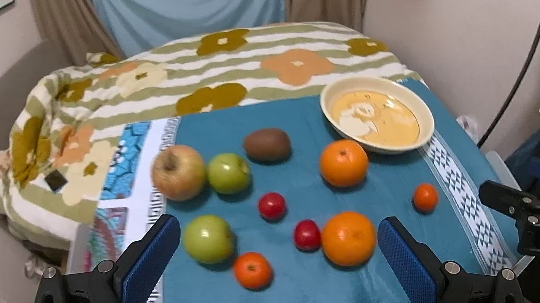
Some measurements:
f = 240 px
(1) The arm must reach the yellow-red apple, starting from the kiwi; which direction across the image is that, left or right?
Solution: left
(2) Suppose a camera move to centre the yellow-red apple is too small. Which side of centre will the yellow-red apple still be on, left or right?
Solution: left
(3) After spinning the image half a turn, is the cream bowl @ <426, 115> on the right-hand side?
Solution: no
